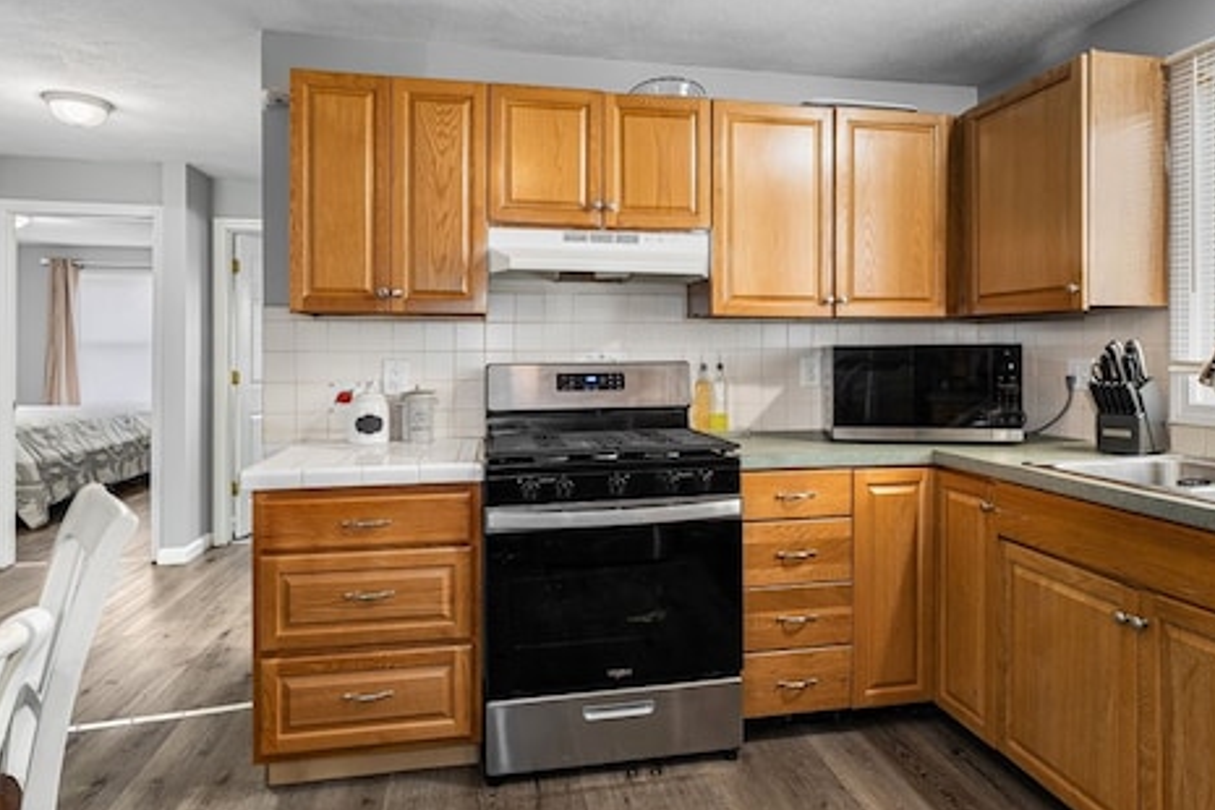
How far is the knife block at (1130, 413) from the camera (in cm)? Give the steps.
Edges: (1095, 418), (1166, 418)
Physical size ≈ 21.5 cm
Apparent size = 1166 - 1095 = 71 px
Focal length ≈ 800 px
Distance = focal length · physical size / apparent size = 800 · 21.5 / 71 = 242.3 cm
